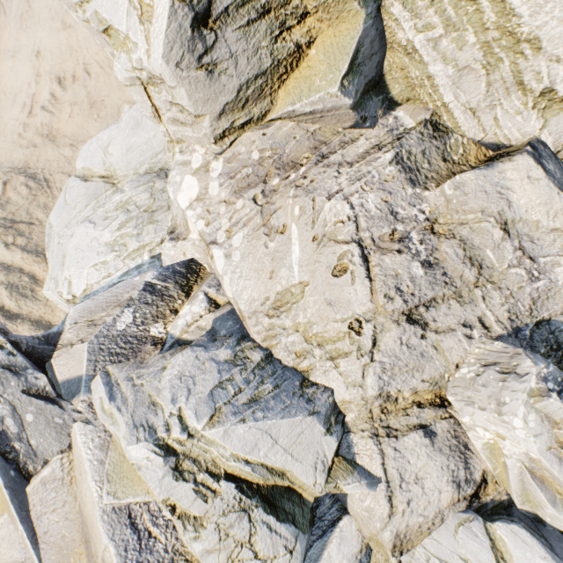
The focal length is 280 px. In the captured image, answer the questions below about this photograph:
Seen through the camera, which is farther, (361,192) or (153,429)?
(361,192)

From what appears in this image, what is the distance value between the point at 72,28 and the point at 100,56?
6175 millimetres

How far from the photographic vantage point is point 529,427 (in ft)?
18.5

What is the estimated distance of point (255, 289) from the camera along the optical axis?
7973 mm

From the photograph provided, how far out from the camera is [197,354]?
298 inches

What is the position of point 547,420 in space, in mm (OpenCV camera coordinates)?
(5450, 2838, 5766)

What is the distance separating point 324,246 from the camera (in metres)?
7.47

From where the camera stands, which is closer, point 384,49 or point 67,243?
point 384,49

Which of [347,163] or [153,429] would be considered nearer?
[153,429]

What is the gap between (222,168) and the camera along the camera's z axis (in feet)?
28.5

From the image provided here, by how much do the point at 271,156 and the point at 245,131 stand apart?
1.14m

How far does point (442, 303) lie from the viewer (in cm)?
725

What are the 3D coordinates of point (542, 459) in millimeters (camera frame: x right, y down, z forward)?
(5241, 3579, 5656)

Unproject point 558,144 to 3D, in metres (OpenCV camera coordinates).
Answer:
(7.24, -3.58, 7.36)

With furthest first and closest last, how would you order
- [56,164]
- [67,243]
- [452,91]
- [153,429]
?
[56,164] > [67,243] > [452,91] > [153,429]

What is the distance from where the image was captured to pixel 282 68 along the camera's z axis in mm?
7809

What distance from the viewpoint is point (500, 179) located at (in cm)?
715

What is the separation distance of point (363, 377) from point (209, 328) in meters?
4.41

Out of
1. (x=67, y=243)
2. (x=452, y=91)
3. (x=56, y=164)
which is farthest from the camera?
(x=56, y=164)

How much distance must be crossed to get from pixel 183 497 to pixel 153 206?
35.4 feet

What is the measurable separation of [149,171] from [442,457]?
603 inches

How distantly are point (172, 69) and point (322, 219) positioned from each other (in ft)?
16.8

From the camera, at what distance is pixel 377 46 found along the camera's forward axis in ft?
23.9
